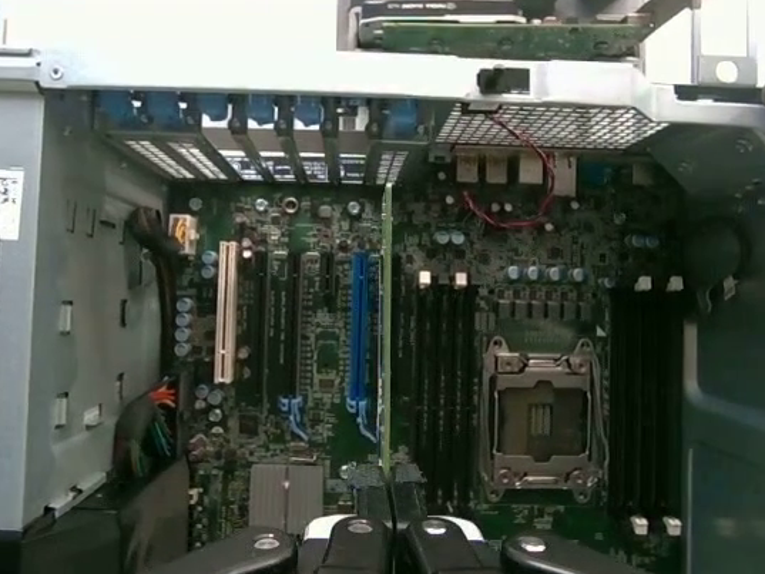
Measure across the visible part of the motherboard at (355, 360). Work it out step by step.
Actual size ≈ 31.6 cm
Edge pixels: (177, 358), (677, 365)
Size in the image = √((677 − 177)² + (365 − 358)²) = 500 px
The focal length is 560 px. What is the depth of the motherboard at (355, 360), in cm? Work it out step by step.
Distance = focal length × actual size ÷ size in the image = 560 × 31.6 ÷ 500 = 35.4 cm
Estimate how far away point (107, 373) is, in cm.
27.6
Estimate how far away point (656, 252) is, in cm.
35.7
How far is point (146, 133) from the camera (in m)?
0.249
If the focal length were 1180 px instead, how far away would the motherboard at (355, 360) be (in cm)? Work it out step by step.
Distance = focal length × actual size ÷ size in the image = 1180 × 31.6 ÷ 500 = 74.6 cm
